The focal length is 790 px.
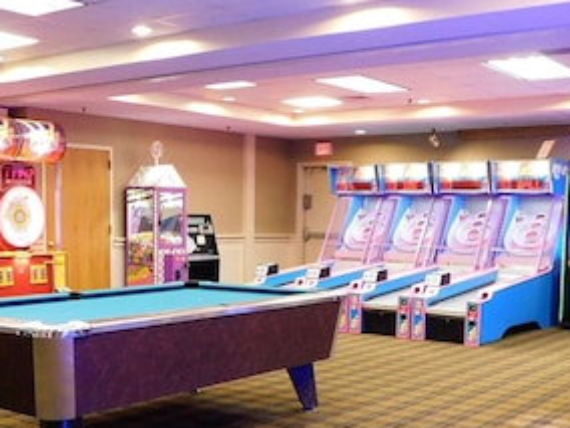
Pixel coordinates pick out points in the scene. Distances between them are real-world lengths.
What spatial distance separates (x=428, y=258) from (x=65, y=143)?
4698mm

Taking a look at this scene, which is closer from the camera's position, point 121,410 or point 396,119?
point 121,410

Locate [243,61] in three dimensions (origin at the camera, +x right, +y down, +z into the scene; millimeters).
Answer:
(-354, -1283, 6707)

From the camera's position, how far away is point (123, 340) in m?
3.92

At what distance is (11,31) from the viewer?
6159 mm

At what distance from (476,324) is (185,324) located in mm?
4795

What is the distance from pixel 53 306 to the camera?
15.7 ft

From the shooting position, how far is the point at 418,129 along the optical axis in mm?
12407

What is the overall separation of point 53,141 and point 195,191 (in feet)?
12.1

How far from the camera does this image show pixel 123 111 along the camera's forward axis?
1003 centimetres

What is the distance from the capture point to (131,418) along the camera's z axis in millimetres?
5160

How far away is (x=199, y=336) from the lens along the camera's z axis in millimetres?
4375

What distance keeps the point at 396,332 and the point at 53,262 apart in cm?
386

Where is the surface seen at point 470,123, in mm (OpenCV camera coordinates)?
(2601, -1279, 11684)

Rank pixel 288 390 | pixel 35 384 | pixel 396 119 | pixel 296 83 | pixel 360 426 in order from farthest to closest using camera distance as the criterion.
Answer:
pixel 396 119
pixel 296 83
pixel 288 390
pixel 360 426
pixel 35 384

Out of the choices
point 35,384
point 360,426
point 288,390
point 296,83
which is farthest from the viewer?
point 296,83

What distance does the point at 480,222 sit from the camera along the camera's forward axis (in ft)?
33.6

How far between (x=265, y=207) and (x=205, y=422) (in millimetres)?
8415

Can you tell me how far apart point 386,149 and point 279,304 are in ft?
27.4

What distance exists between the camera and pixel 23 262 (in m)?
8.31

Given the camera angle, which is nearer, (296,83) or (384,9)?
(384,9)

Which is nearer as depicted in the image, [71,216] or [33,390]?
[33,390]

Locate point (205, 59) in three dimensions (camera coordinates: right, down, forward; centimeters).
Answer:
(-66, -128, 656)
